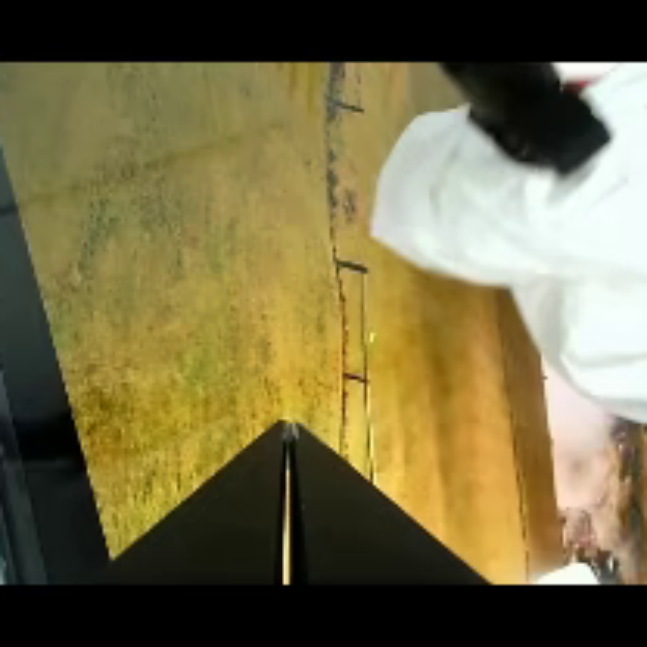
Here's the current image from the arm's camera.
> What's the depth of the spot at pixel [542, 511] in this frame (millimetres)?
499 millimetres
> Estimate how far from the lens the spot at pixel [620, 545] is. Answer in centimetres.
48.8 centimetres
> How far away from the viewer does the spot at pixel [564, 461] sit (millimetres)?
515 millimetres
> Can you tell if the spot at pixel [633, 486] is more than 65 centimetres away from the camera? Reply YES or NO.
NO
